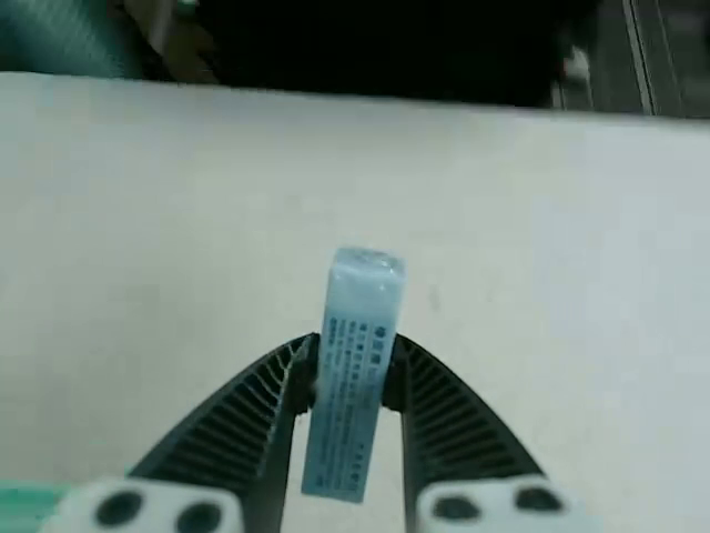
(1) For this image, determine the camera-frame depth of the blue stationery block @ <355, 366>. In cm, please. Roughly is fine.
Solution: 12 cm
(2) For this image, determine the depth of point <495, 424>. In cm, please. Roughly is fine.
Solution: 9 cm
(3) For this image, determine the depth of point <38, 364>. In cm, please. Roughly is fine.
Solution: 36 cm
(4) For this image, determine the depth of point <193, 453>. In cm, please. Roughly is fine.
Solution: 9 cm
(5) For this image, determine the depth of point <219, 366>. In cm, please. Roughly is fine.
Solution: 36 cm
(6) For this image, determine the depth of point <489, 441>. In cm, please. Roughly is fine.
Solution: 9 cm
